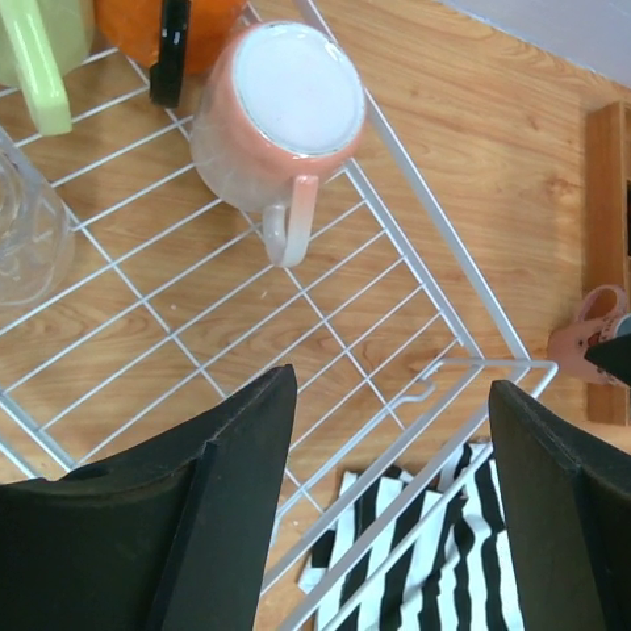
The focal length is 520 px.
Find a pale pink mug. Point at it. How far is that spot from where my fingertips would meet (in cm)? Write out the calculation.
Where the fingertips would meet: pixel (390, 384), depth ≈ 14.9 cm
Pale pink mug: pixel (278, 124), depth ≈ 25.6 cm
Forward = object depth − fingertip depth = 25.6 − 14.9 = 10.7 cm
Right of the fingertips ≈ -5.7 cm
Down from the fingertips ≈ -11.7 cm
Distance = √(forward² + right² + down²) = √(10.7² + (-5.7)² + (-11.7)²) = 16.8 cm
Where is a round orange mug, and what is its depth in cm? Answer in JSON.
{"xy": [129, 23], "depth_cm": 27.9}
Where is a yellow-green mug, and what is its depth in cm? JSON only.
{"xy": [21, 42], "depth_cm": 22.0}
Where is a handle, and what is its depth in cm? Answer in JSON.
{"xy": [38, 72], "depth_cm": 22.9}
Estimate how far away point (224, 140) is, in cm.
26.8
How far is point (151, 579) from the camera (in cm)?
6.5
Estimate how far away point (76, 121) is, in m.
0.330
